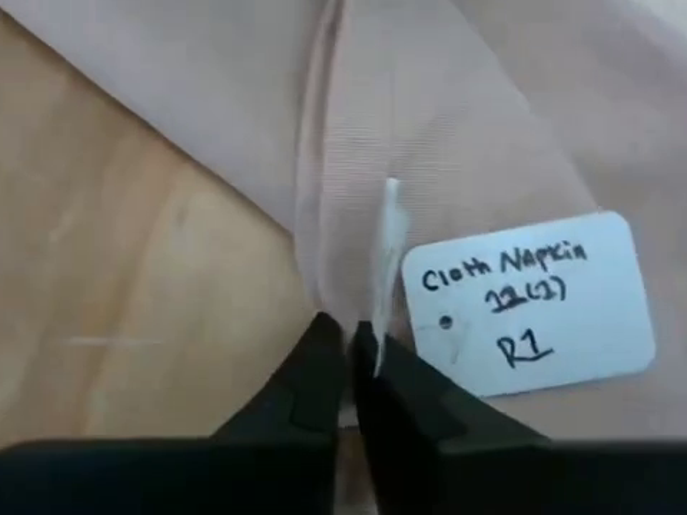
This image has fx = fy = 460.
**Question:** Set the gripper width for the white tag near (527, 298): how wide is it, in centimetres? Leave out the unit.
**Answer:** 3.4

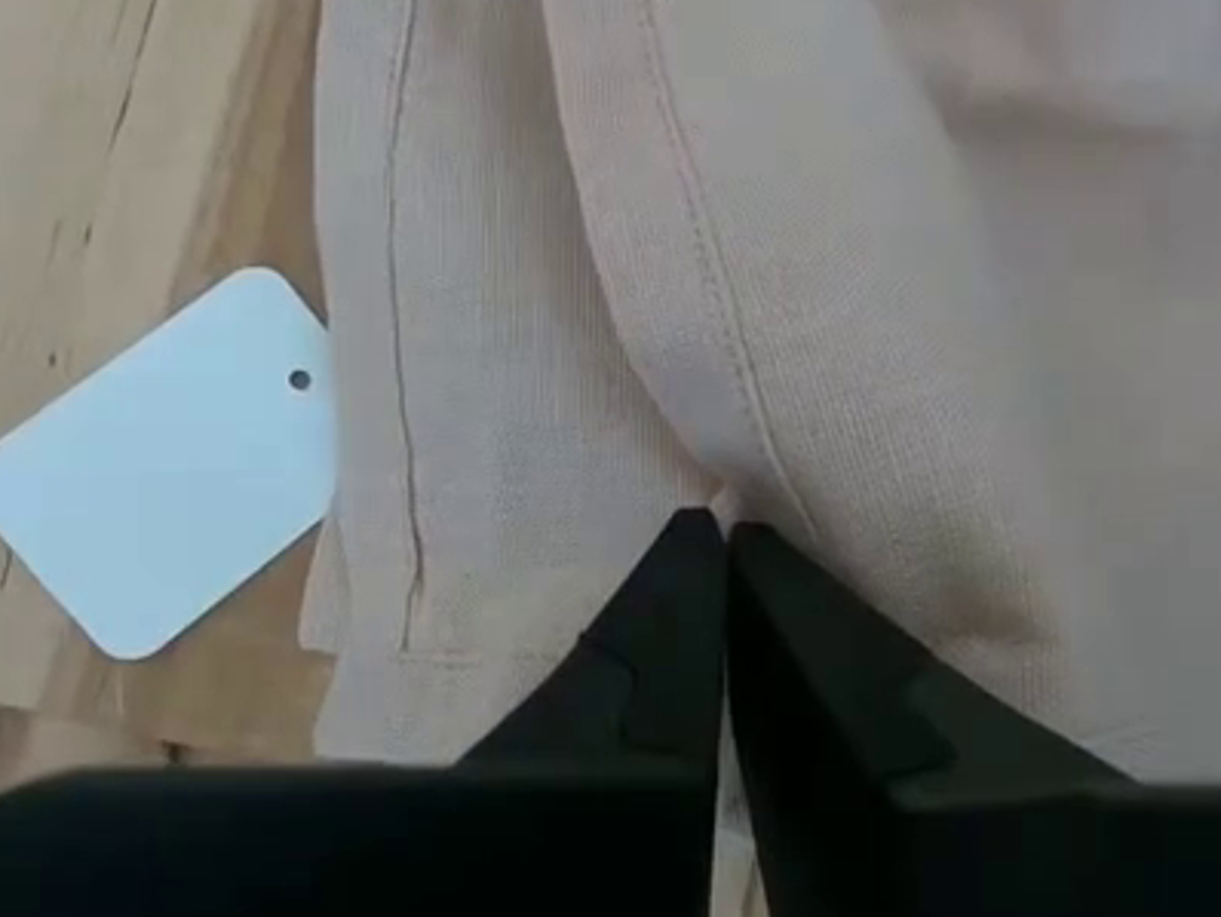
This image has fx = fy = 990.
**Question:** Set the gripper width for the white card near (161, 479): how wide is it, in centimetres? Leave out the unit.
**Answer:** 4.9

